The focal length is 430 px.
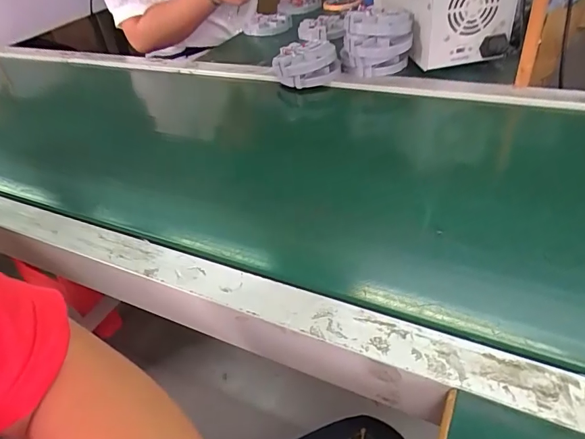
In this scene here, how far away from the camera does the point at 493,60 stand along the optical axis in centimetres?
67.3

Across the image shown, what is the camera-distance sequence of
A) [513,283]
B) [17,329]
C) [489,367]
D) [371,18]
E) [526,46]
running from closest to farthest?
1. [17,329]
2. [489,367]
3. [526,46]
4. [371,18]
5. [513,283]

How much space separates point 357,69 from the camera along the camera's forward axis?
0.679 m

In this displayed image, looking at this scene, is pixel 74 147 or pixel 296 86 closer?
pixel 296 86

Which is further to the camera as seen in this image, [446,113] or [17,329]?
[446,113]

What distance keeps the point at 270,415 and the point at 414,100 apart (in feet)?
2.821

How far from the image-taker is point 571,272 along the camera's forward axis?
3.199 feet

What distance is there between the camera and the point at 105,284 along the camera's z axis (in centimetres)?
45.3

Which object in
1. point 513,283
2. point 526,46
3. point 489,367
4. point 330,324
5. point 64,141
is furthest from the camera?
point 64,141

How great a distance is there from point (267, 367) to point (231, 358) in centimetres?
10.1

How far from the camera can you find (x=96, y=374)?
26.9 cm

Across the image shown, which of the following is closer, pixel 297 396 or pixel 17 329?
pixel 17 329

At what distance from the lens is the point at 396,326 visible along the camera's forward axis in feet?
1.067

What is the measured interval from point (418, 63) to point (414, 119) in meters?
0.099

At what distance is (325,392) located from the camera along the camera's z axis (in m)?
1.108

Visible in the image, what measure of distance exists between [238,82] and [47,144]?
80.4 centimetres

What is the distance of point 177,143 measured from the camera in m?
1.060

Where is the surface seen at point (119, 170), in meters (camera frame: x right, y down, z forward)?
(-0.492, -0.139, 1.218)

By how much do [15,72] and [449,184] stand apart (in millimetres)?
1120

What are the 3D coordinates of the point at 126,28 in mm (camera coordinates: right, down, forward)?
(-430, -495, 1113)

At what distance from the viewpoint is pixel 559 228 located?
949 mm

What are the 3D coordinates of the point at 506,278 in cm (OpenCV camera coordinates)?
(51.6, 14.3, 103.6)

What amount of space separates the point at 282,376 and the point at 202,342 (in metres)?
0.233
